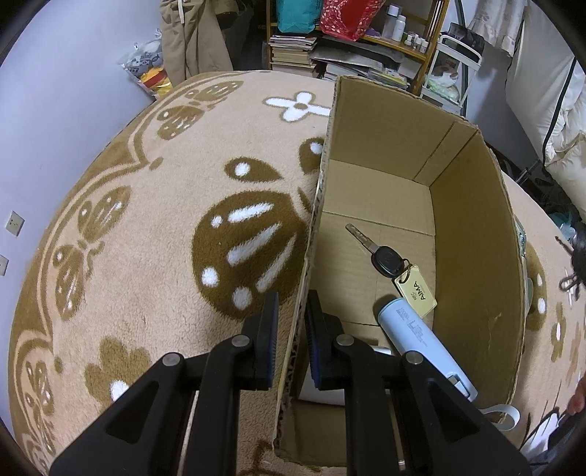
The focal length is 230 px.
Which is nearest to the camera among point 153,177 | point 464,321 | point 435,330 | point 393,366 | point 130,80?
point 393,366

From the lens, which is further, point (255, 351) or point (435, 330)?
point (435, 330)

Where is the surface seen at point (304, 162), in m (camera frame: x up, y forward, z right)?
(0.086, 0.244, 0.017)

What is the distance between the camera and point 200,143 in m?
0.26

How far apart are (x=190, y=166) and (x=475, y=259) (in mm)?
308

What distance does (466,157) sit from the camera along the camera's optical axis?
6.24 inches

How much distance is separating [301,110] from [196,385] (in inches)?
13.22

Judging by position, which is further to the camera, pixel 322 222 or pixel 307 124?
pixel 307 124

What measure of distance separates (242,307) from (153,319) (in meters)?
0.09

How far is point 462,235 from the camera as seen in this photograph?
6.43 inches

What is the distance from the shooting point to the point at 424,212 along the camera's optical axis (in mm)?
222

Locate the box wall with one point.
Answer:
(315, 228)

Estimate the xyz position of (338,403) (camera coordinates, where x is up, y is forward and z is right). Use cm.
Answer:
(-13.2, 14.3, 3.9)

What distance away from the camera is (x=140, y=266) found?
0.19 m

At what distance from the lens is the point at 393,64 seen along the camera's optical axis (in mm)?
700

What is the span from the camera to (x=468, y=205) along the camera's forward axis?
15.6 centimetres

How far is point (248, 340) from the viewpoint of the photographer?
0.08m

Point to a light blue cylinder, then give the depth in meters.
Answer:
[421,341], 0.131 meters

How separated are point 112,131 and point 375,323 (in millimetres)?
1258

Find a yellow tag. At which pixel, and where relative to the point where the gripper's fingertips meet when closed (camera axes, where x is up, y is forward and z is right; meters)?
(416, 292), offset (-0.015, 0.053, 0.118)
